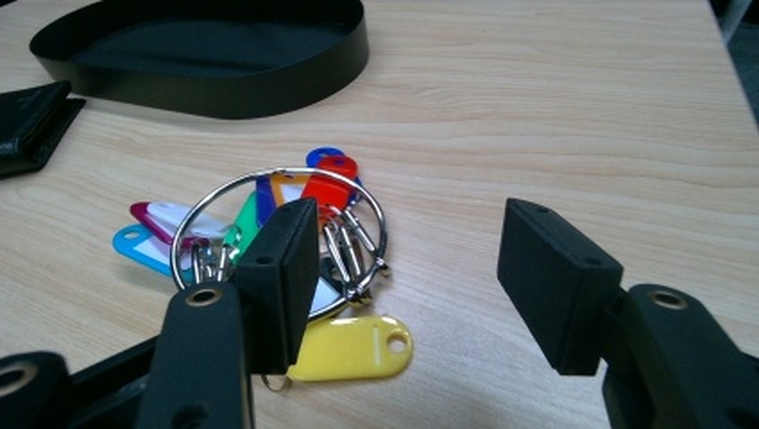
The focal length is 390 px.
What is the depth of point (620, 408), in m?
0.064
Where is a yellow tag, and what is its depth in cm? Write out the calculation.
Location: (357, 347)
Edge pixels: (347, 319), (351, 378)
Apparent size = sqrt((351 - 347)**2 + (378 - 319)**2) = 59 px
Actual size ~ 2.0 cm
Distance from the camera = focal length * actual size / apparent size = 390 * 2.0 / 59 = 13.2 cm
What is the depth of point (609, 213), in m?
0.170
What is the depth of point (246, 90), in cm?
23.9
